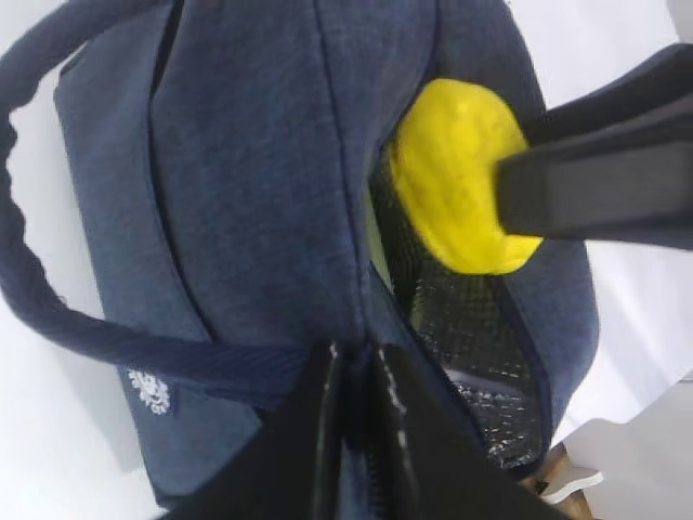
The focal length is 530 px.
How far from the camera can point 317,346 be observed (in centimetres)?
11.4

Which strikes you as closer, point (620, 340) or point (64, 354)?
point (64, 354)

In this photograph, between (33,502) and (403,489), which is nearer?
(403,489)

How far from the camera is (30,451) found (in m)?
0.252

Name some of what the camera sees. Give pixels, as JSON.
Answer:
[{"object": "lemon", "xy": [455, 184]}]

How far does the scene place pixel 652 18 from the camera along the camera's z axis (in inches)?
25.82

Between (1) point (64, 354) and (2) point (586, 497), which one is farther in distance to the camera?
(2) point (586, 497)

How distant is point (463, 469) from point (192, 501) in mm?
35

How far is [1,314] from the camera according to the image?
255mm

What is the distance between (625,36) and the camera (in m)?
0.613

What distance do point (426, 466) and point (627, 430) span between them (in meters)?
1.080

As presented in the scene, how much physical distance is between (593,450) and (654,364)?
610 millimetres

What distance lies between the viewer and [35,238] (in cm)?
26.7

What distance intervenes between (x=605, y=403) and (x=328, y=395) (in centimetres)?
46.4

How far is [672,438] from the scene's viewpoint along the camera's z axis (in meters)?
0.920

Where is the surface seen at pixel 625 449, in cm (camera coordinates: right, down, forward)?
(51.2, 38.0, 99.1)

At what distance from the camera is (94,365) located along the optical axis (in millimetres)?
272

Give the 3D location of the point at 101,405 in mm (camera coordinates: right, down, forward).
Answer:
(-124, 82, 270)
